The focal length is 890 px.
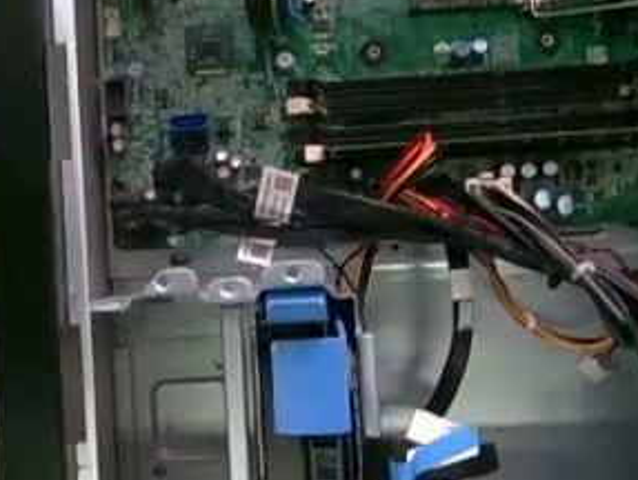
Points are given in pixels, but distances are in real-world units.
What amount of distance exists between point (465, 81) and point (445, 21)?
29 millimetres

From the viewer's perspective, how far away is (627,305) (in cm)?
32.5

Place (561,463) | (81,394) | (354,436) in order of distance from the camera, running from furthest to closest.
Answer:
(561,463) > (354,436) > (81,394)

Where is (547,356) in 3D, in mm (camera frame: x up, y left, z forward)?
(-52, -100, 405)

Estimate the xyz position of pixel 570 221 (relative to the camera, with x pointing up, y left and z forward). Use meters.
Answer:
(0.008, -0.107, 0.394)

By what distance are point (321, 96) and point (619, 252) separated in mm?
147

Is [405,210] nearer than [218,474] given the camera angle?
Yes

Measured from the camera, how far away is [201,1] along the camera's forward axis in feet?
1.269

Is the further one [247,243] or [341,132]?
[341,132]

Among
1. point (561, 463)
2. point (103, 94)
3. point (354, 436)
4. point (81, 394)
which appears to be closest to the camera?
point (81, 394)

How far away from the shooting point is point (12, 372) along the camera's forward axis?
224mm

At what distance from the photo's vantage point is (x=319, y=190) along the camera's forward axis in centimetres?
31.2

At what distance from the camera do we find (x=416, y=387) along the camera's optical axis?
1.320ft

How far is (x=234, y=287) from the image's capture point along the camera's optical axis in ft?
0.801

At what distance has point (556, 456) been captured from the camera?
1.327ft

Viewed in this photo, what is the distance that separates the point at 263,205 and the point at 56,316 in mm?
106

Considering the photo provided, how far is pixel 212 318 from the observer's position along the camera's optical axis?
1.300 feet

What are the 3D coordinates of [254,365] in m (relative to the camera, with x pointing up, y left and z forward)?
(-0.035, 0.018, 0.249)

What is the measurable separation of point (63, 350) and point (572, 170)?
0.790 ft

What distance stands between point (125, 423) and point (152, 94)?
14.7 cm

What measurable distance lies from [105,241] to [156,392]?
72 mm

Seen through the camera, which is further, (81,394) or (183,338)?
(183,338)

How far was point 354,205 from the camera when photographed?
0.312 m
